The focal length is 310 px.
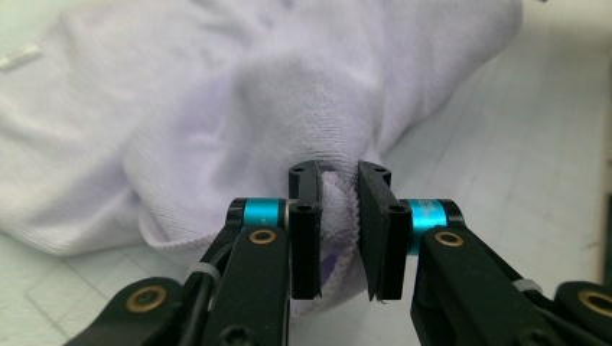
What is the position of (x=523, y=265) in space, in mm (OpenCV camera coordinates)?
(121, 52, 174)

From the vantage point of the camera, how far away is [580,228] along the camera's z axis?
19.0 cm

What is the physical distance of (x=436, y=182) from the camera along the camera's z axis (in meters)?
0.202

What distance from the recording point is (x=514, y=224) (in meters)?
0.189

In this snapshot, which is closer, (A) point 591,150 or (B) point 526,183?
(B) point 526,183

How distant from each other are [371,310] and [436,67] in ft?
0.470

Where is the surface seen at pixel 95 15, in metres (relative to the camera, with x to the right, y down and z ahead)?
(-0.190, -0.143, 0.281)

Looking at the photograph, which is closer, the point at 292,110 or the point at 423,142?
the point at 292,110

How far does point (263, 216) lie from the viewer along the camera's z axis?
83 millimetres

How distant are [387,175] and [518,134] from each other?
0.614 feet

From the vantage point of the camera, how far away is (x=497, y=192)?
20.1 centimetres

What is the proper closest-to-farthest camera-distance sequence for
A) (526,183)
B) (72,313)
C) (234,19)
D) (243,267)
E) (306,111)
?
(243,267) → (306,111) → (72,313) → (526,183) → (234,19)

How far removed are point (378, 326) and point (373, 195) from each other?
9.6cm

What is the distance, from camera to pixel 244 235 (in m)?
0.071

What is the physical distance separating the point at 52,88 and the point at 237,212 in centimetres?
23.1

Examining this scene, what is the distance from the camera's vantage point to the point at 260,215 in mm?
83

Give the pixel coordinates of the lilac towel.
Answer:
(238, 108)

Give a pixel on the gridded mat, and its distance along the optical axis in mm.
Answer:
[505, 137], 228 mm

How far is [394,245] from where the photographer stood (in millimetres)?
79
